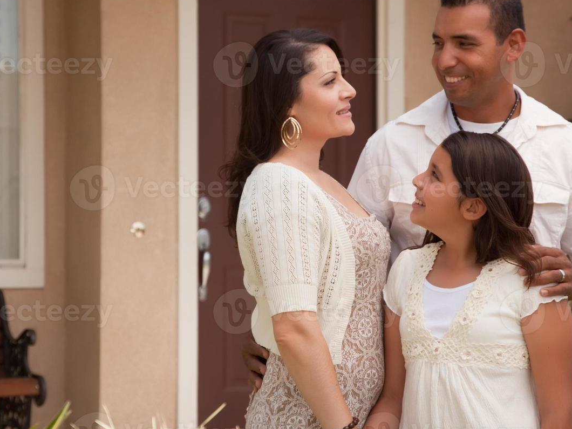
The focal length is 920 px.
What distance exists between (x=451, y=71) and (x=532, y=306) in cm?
81

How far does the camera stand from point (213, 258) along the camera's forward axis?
5.44 m

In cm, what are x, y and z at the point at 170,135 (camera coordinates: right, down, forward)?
(-66, -45, 525)

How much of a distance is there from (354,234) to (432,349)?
33 cm

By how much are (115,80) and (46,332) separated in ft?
5.43

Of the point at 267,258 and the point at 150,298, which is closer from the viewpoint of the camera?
the point at 267,258

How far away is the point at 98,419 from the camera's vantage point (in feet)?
16.7

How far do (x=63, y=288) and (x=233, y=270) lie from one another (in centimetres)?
108

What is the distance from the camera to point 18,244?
221 inches

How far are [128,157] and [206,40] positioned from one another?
867mm

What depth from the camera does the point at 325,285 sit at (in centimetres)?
218

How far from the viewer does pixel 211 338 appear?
542 cm

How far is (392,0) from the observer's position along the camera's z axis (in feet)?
18.8

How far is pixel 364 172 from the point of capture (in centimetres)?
274

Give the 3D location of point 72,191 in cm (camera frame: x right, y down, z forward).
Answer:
(-129, -14, 552)

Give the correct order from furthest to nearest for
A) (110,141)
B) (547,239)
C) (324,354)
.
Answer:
(110,141) > (547,239) > (324,354)

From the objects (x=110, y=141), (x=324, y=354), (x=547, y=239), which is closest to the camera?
(x=324, y=354)

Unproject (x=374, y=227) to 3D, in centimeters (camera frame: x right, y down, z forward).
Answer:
(22, 3, 233)

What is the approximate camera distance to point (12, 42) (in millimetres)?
5595

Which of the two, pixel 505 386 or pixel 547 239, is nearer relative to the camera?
pixel 505 386

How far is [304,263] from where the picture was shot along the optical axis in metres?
2.08

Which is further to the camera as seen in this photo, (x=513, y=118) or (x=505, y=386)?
(x=513, y=118)

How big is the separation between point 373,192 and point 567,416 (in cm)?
91
